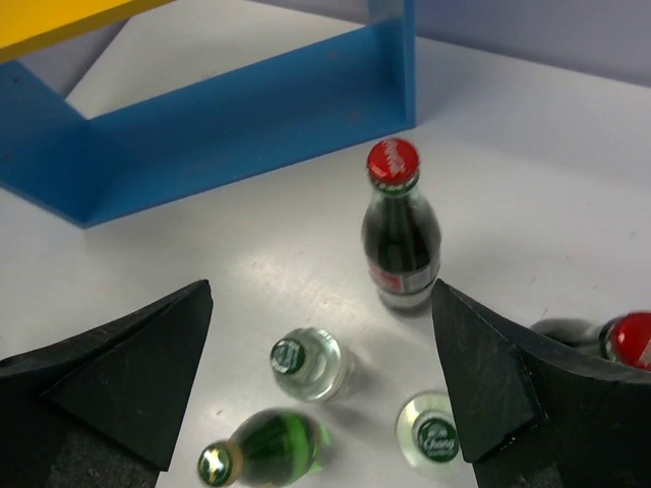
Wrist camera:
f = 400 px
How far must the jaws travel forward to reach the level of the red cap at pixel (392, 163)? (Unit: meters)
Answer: 0.083 meters
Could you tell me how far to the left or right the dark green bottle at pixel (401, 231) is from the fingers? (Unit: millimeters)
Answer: right by 49 millimeters
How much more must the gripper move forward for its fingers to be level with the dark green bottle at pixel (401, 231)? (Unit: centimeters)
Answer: 9.3 centimeters
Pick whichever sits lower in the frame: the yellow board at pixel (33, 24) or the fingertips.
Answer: the fingertips
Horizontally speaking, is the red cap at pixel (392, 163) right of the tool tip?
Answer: yep
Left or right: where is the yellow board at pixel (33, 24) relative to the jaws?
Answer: left
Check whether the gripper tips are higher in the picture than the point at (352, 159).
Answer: nope
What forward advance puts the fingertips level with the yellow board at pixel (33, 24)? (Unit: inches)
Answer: 10.5 inches
